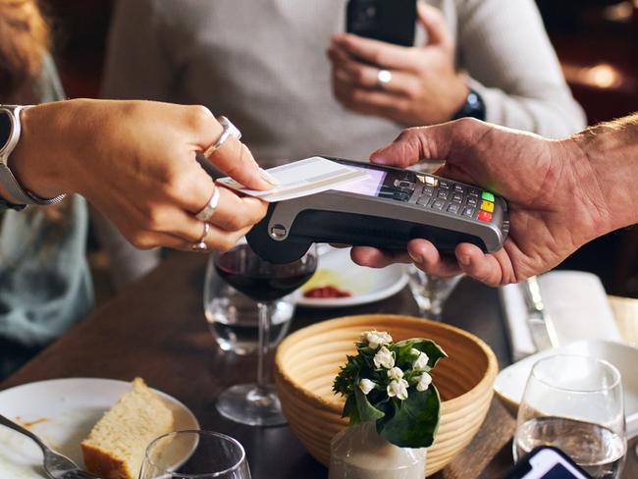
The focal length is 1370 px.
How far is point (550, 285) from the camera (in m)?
1.224
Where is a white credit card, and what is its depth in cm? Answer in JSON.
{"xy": [301, 180], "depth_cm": 88.7}
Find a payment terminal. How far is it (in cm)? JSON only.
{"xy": [384, 216], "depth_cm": 90.9}
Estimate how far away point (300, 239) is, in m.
0.916
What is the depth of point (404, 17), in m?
1.405
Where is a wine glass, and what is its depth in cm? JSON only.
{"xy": [264, 293], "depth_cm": 99.9}
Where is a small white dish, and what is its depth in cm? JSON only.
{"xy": [351, 281], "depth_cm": 122.7}
